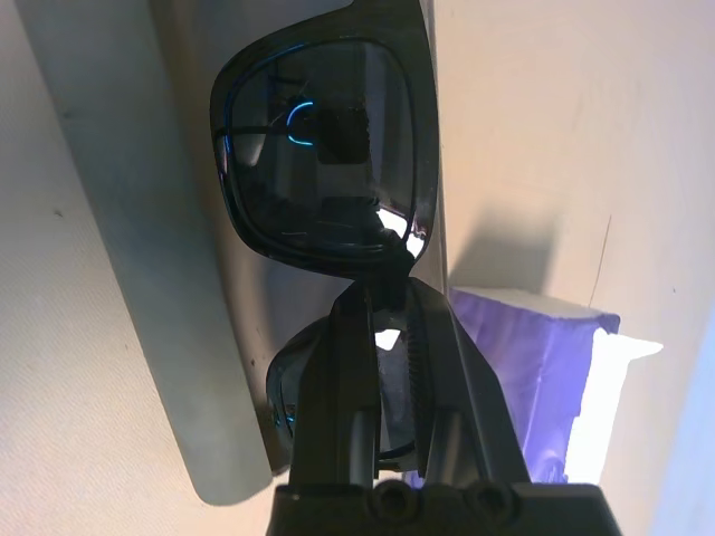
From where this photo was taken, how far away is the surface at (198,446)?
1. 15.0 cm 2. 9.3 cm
1
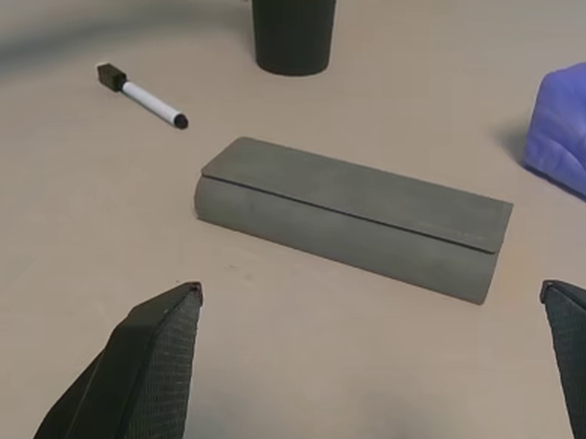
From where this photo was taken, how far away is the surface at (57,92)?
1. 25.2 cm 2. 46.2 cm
2
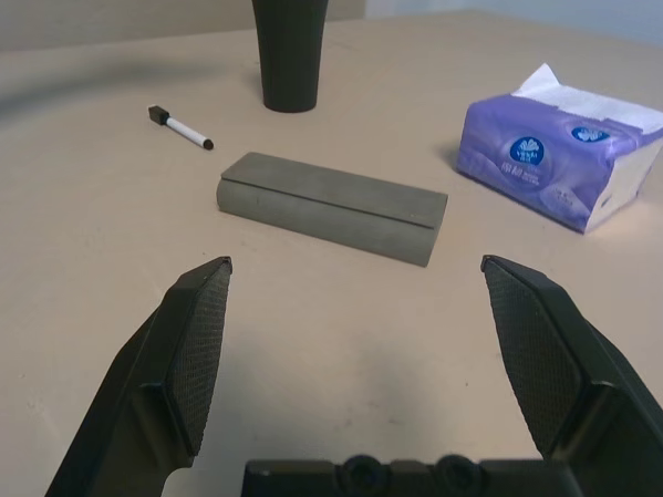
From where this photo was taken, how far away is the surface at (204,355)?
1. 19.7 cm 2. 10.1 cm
2
